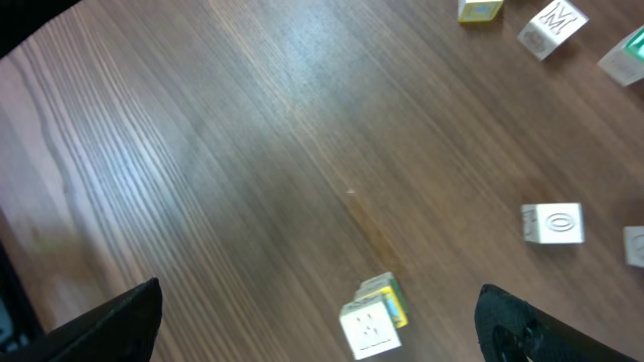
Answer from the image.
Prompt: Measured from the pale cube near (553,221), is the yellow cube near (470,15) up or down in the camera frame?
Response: up

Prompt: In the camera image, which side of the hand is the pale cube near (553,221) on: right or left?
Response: right

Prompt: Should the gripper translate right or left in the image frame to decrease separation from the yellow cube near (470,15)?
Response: right

